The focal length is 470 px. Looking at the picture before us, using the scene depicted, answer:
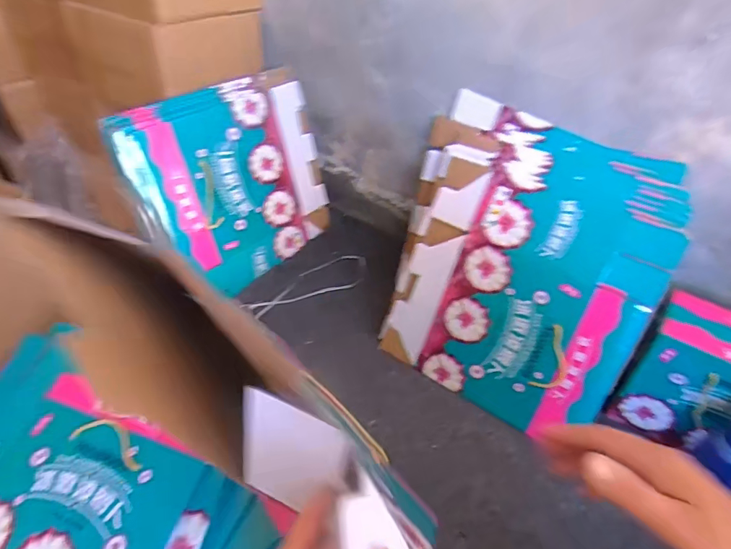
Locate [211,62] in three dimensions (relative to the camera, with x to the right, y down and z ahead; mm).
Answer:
(-353, -486, 1070)

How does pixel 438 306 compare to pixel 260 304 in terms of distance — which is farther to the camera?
pixel 260 304

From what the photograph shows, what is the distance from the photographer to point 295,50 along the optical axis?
1163 millimetres

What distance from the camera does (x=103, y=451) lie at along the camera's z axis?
704 millimetres

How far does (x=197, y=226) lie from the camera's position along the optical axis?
3.461ft

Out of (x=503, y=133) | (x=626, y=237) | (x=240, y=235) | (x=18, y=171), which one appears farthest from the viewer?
(x=18, y=171)

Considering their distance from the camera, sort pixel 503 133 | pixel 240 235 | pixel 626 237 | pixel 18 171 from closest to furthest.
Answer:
pixel 626 237, pixel 503 133, pixel 240 235, pixel 18 171

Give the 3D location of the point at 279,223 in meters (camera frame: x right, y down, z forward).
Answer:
(-0.225, -0.134, 1.229)

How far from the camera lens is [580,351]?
89.2 cm

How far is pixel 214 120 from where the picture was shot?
103.5cm

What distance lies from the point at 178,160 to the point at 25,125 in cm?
79.5

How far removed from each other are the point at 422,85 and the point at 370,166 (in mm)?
285

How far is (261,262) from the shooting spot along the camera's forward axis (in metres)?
1.216

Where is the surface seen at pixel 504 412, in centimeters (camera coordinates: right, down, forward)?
(29.3, 29.0, 98.3)

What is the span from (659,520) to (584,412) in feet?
2.337

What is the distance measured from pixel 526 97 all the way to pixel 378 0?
1.183 feet

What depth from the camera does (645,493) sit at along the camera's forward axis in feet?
0.905

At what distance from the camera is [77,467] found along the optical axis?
707mm

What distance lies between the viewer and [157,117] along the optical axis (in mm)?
952

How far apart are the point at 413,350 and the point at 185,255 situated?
1.840 feet

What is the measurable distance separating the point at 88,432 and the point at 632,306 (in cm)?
94.9

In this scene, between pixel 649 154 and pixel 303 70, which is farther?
pixel 303 70

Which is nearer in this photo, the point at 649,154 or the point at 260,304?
the point at 649,154
